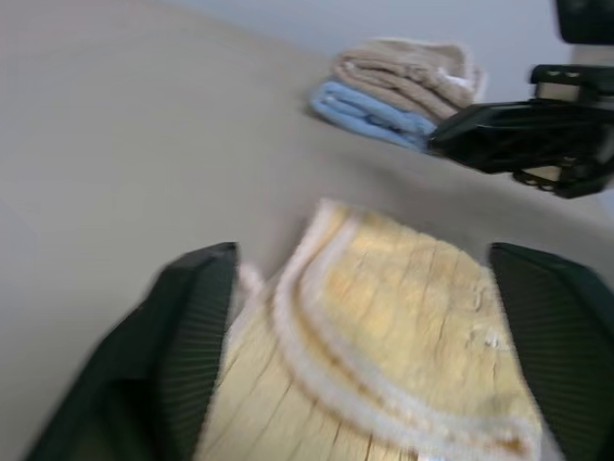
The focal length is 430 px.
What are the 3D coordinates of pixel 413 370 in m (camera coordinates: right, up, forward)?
(0.044, -0.058, 0.175)

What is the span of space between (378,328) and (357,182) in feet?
0.55

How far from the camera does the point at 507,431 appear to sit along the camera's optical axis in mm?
159

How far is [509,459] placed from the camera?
154 mm

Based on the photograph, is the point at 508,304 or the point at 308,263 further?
the point at 308,263

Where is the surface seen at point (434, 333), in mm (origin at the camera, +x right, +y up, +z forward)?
(60, -48, 199)

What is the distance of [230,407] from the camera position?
153 mm

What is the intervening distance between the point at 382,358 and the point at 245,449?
0.06 m

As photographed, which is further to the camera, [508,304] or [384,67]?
[384,67]

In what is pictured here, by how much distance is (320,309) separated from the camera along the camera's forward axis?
0.19 m

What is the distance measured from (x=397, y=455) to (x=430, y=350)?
53mm

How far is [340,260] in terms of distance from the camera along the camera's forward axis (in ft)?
0.73

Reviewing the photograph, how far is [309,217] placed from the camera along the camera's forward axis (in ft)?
0.90

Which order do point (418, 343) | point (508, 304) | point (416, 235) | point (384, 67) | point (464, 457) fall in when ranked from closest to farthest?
point (508, 304) < point (464, 457) < point (418, 343) < point (416, 235) < point (384, 67)

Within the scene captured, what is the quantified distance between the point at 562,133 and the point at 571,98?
2.2cm

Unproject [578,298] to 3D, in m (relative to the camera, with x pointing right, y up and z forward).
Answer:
(0.045, -0.011, 0.069)

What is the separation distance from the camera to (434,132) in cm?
18.2

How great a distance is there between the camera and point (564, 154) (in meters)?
0.19

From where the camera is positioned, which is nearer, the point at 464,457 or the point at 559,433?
the point at 559,433

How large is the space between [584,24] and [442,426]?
20.8cm

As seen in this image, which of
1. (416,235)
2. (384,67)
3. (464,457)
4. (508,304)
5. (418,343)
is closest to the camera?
(508,304)

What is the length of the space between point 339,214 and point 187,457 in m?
0.20

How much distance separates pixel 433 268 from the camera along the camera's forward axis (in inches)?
9.42
